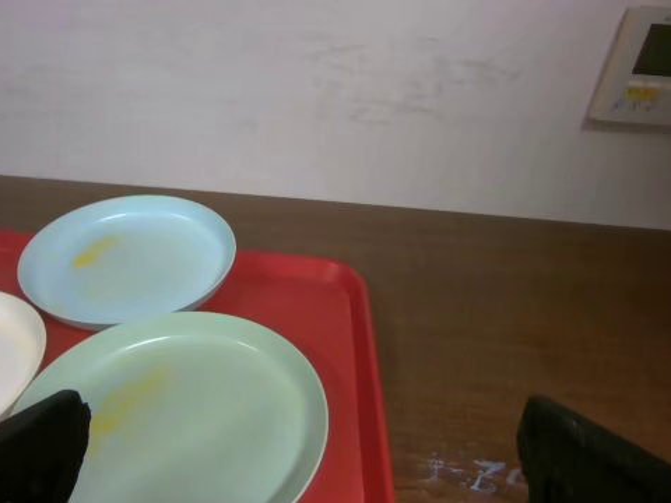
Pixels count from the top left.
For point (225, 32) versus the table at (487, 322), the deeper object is point (225, 32).
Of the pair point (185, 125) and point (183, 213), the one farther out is point (185, 125).
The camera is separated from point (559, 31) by 53.8 cm.
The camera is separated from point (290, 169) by 61.0 cm.
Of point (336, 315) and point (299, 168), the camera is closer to point (336, 315).
